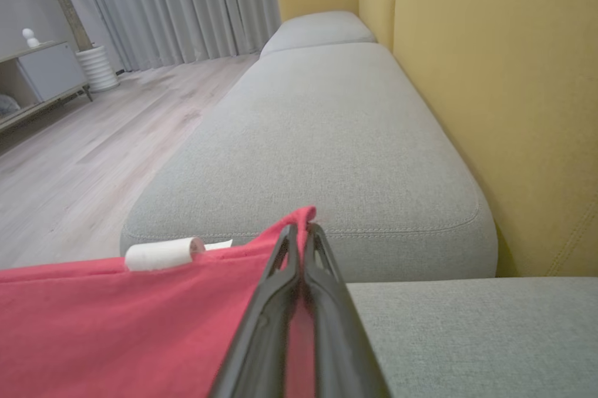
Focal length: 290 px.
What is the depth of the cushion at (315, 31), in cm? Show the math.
Actual span ≈ 49.7 cm
Endpoints: (271, 37), (364, 25)
Apparent span = sqrt((364 - 271)^2 + (37 - 25)^2) = 94 px
Distance = focal length * actual span / apparent span = 290 * 49.7 / 94 = 153.3 cm
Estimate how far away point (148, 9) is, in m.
2.87
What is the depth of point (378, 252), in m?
0.36
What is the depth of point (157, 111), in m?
1.96
